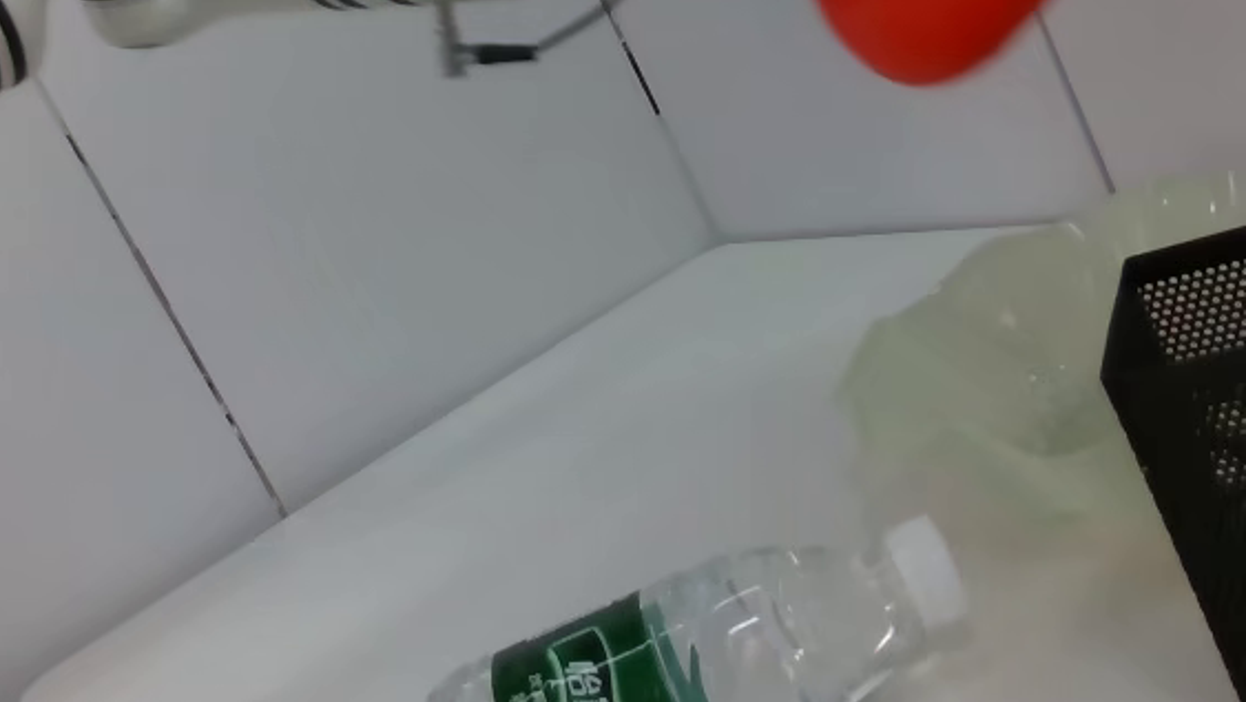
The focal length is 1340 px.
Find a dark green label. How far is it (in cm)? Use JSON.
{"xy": [578, 689], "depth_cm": 41.6}
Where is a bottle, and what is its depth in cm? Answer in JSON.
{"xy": [742, 654], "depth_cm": 42.0}
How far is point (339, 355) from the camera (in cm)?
96.2
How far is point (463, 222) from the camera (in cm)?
100.2
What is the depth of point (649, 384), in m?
0.84
